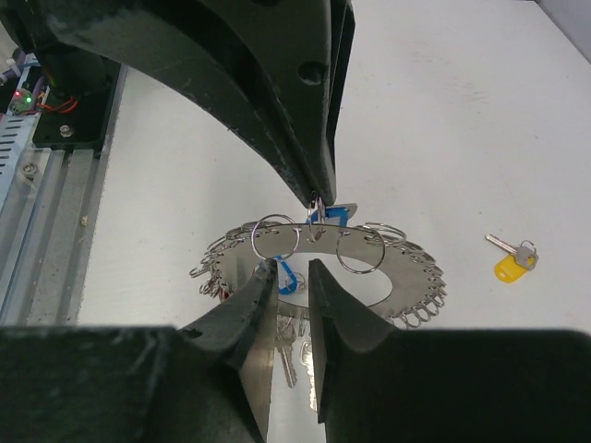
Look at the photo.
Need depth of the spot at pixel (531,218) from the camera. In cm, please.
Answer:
39.0 centimeters
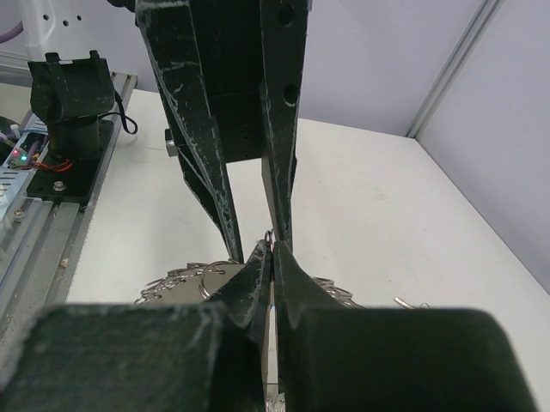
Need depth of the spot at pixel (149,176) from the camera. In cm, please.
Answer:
49.9 centimeters
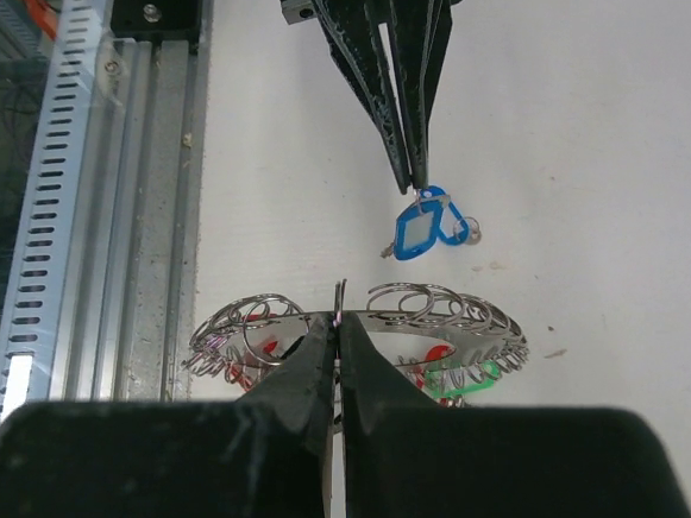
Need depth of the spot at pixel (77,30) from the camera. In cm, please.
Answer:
38.0 centimeters
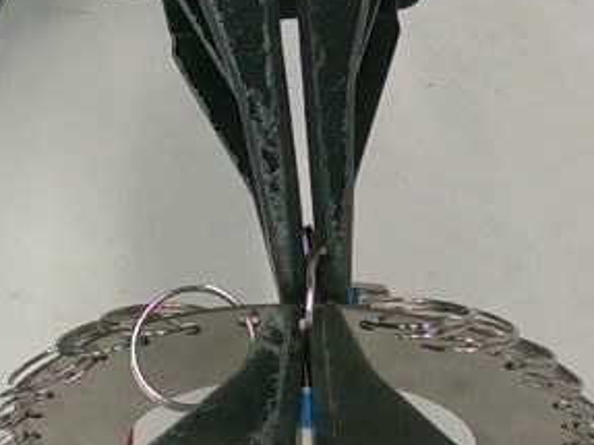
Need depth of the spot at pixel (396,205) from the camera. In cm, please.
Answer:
44.2 centimeters
